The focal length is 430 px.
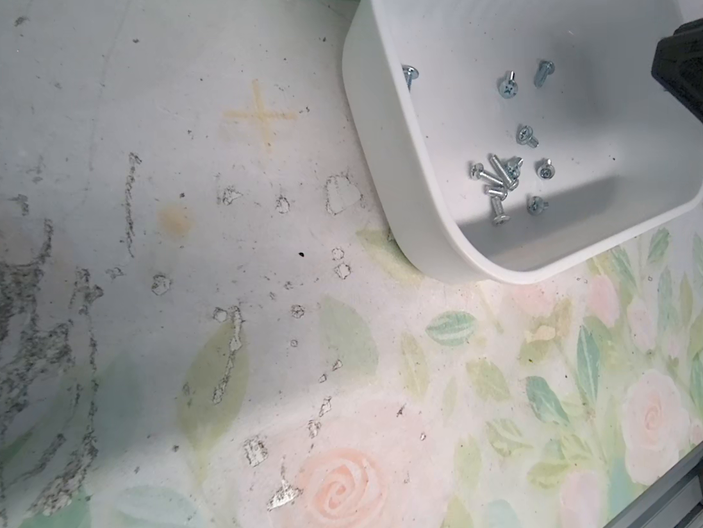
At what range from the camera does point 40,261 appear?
0.186 metres

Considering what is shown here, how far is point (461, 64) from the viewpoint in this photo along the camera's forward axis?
0.276 m

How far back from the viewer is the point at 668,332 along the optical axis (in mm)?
329

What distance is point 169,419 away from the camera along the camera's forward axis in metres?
0.189

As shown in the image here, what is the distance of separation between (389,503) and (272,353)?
97 mm

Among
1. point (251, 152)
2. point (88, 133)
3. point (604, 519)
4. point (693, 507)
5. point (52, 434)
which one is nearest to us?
point (52, 434)

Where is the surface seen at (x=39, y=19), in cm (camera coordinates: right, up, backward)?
(-11.4, 8.4, -20.1)

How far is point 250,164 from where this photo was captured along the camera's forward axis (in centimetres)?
21.9

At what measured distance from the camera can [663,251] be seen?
340 millimetres

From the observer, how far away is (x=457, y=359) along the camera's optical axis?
24.4cm

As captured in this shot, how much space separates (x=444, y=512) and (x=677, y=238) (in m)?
0.317

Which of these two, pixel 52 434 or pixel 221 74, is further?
pixel 221 74

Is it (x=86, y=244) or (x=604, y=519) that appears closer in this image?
(x=86, y=244)

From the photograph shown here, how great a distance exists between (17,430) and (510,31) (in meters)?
0.326

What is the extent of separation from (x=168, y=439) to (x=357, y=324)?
0.095 metres

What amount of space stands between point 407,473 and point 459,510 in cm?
4.3

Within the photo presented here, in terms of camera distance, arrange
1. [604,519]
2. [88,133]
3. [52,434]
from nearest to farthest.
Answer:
[52,434] < [88,133] < [604,519]

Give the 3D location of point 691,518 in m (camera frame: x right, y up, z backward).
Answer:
(0.297, -0.208, -0.307)

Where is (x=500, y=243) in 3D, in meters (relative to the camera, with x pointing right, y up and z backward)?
(0.097, 0.012, -0.267)

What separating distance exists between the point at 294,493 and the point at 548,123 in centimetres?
27.3

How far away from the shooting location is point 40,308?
0.183 m

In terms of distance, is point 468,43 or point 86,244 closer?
point 86,244

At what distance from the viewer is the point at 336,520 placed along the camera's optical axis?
20.4 centimetres
